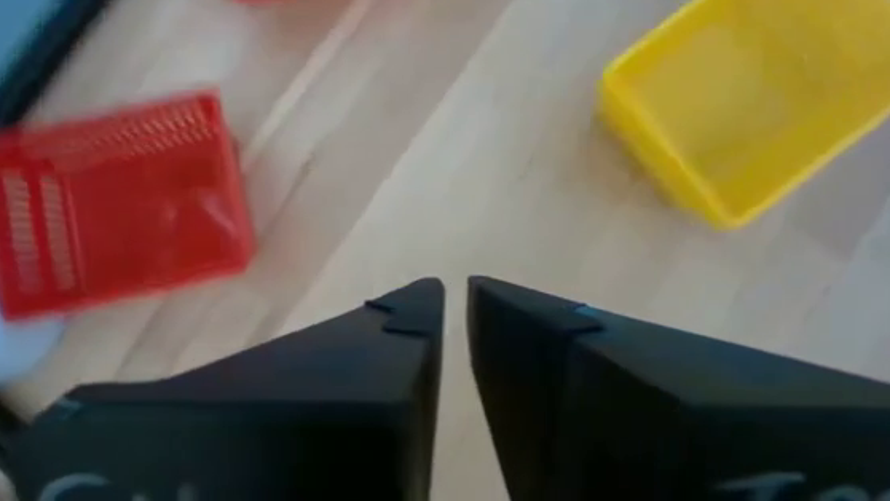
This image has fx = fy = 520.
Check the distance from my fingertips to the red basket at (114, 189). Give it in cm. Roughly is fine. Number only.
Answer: 33
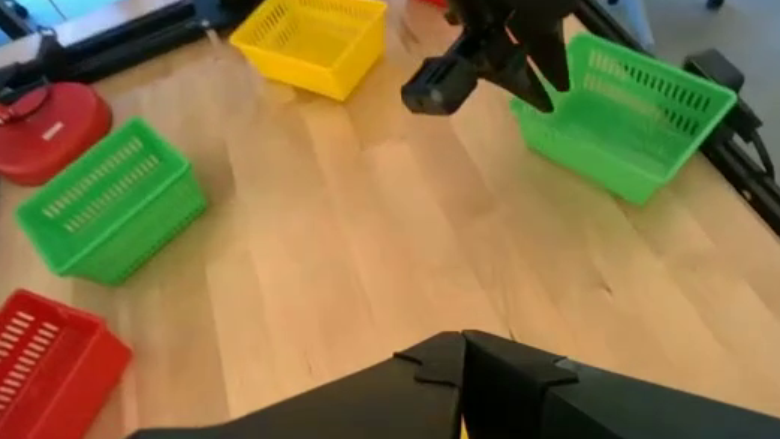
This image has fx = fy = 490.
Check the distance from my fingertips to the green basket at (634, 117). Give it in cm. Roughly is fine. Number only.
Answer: 45
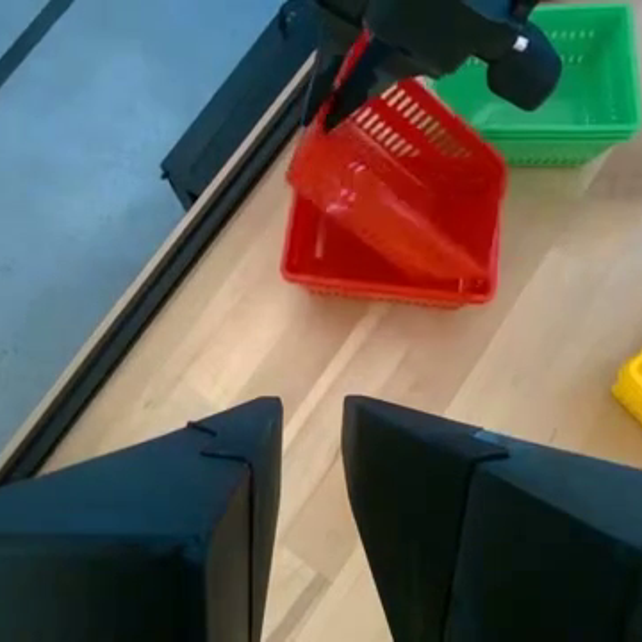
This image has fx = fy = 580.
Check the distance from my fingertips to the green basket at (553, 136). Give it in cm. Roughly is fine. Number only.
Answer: 42
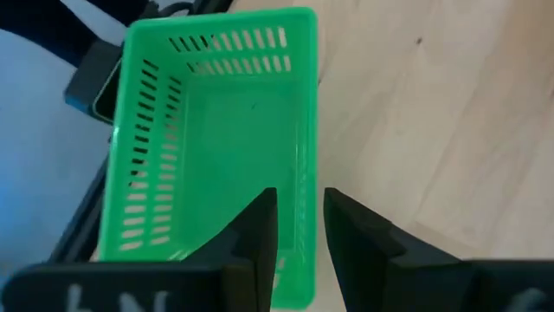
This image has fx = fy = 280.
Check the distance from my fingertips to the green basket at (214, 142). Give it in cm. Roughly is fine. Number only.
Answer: 12
